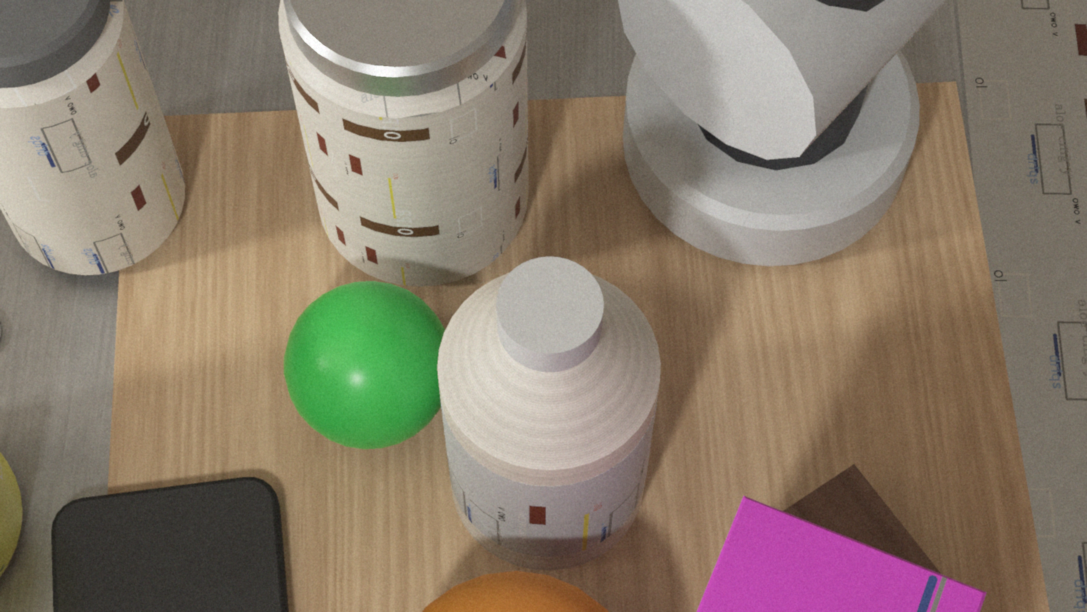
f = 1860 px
1. If you stretched a string from the spot at (914, 57) straight to the ball at (365, 364), how long would it be? [millimetres]
I'd say 261 millimeters.
2. How far into the scene is the spot at (421, 354), counting from the camera? [millimetres]
It's 606 millimeters away.
3. I want to know how far the ball at (365, 364) is from the camera. [millimetres]
Approximately 598 millimeters.
4. Please report how much more distance separates the camera from the spot at (157, 81) than from the spot at (323, 144). [millimetres]
115 millimeters, approximately.
5. So how far is the bottle at (548, 413) from the spot at (421, 354)? [millimetres]
I get 87 millimeters.
